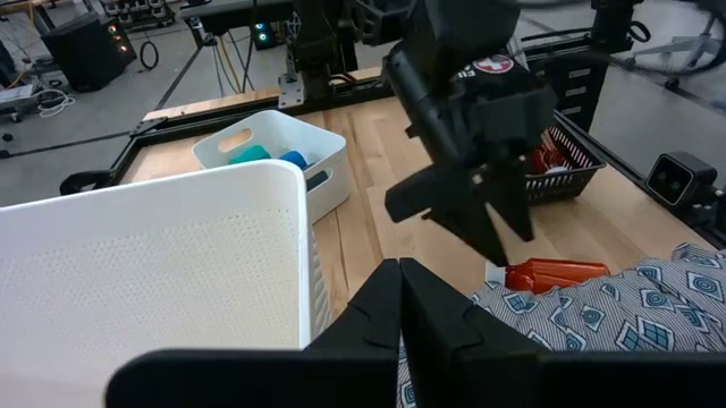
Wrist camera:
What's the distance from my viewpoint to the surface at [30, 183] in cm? About 270 cm
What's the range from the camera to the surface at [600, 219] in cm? About 41 cm
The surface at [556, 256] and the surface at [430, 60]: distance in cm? About 24 cm
